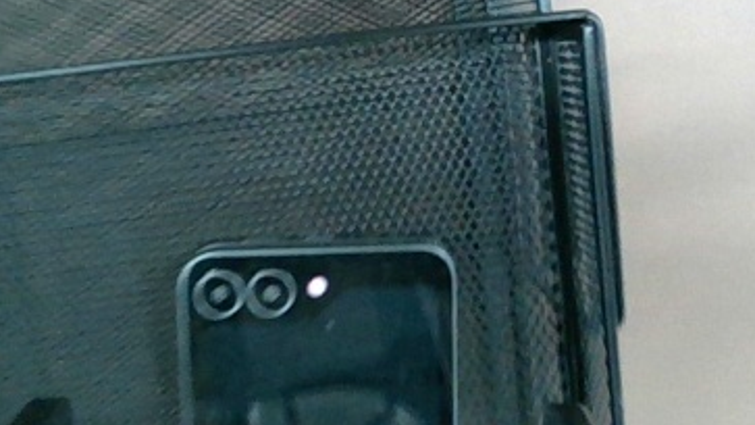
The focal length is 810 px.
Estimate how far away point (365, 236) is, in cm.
34.4
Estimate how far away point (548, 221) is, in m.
0.235
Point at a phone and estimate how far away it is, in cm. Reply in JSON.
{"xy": [315, 351], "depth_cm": 21.1}
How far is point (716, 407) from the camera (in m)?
0.379
